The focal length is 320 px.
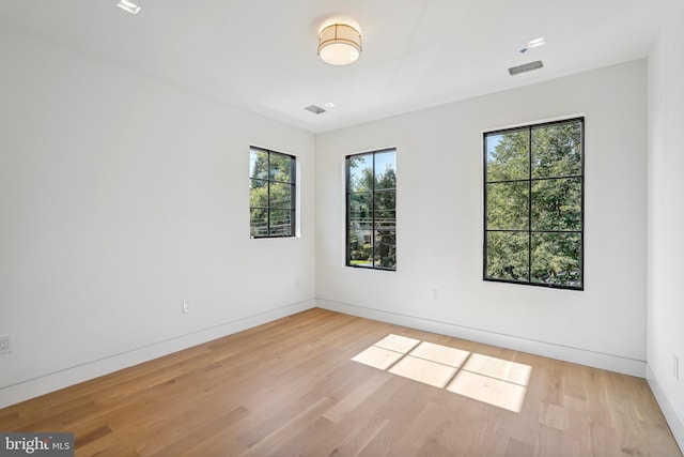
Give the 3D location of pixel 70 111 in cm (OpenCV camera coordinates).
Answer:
(-223, -95, 261)

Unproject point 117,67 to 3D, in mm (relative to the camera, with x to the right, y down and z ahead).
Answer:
(-2025, -1443, 2869)

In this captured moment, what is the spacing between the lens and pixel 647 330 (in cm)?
270

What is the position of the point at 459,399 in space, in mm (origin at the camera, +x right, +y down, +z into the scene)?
(886, 1295, 2414)

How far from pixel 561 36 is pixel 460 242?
2.06 m

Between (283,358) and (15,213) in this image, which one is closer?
(15,213)

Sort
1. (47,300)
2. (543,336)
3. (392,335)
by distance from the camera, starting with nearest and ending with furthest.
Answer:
(47,300)
(543,336)
(392,335)

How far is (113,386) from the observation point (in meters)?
2.60

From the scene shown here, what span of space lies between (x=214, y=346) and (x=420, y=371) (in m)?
2.19

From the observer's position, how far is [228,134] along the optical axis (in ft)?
12.5

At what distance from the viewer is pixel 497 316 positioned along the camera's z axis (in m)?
3.44

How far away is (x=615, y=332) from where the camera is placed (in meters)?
2.82

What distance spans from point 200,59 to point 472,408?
140 inches

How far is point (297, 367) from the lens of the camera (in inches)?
117

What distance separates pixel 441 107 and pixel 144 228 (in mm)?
3488

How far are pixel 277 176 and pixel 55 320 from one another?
9.28 ft

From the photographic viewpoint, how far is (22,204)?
238 centimetres

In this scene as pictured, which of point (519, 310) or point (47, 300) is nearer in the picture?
point (47, 300)

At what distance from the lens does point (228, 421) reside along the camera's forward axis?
2150 millimetres

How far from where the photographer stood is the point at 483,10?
2.12 metres

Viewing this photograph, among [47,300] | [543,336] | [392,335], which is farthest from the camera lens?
[392,335]

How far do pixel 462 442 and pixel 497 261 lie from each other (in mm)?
2102

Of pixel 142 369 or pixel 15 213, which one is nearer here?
pixel 15 213
